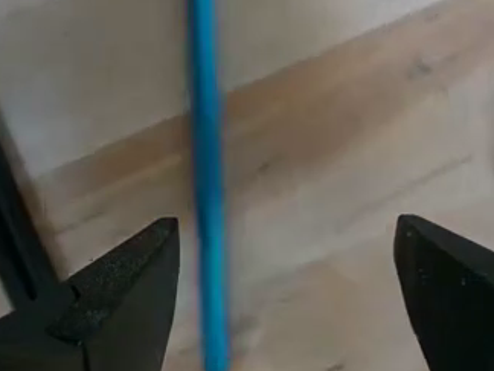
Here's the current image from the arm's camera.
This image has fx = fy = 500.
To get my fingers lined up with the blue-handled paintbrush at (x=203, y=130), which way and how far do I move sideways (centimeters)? It's 1.9 cm left.
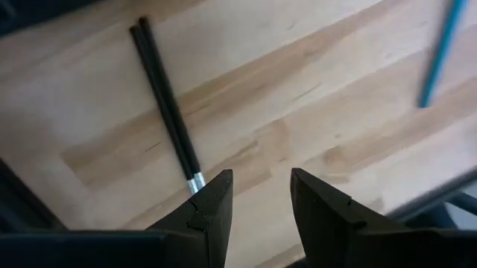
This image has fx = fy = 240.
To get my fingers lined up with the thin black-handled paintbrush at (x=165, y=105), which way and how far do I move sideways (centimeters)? It's 5.9 cm left.
